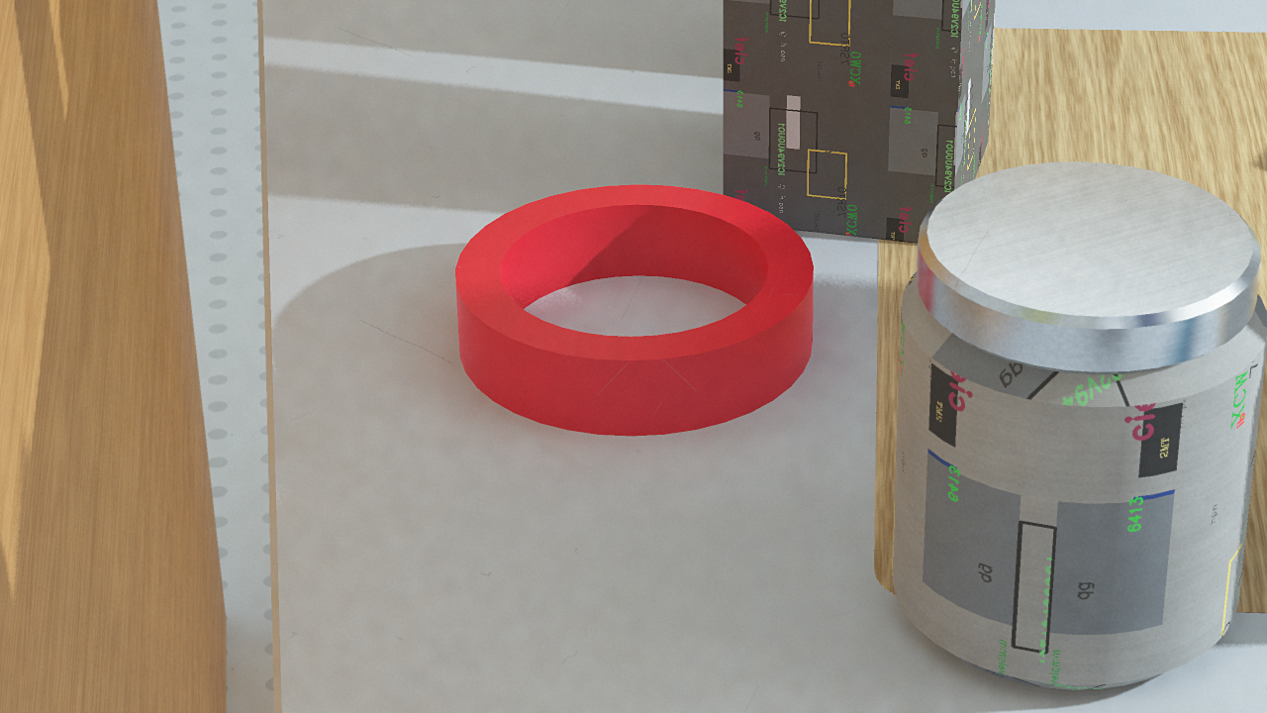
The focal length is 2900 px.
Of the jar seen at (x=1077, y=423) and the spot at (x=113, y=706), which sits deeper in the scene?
My answer is the spot at (x=113, y=706).
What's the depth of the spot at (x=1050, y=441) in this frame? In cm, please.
Maybe 64.9 centimeters.
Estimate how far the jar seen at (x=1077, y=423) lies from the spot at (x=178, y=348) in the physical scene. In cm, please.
Close to 100.0 centimeters.
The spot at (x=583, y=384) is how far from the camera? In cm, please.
About 78.4 centimeters.
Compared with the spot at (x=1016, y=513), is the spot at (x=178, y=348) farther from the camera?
yes
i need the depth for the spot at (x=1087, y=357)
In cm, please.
Around 64.1 centimeters.
